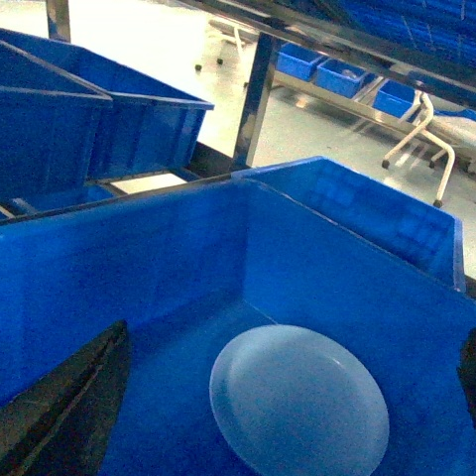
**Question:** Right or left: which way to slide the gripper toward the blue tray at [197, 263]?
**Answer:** Left.

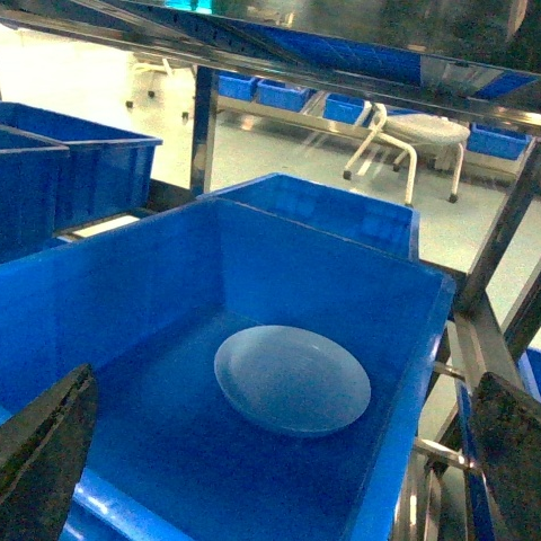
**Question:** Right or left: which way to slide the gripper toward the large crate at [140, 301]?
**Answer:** Left.

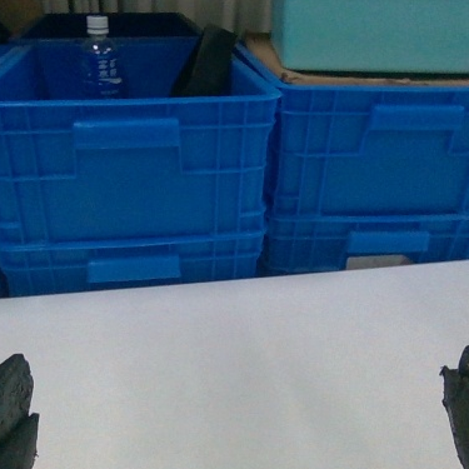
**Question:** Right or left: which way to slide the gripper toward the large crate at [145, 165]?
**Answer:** Left.

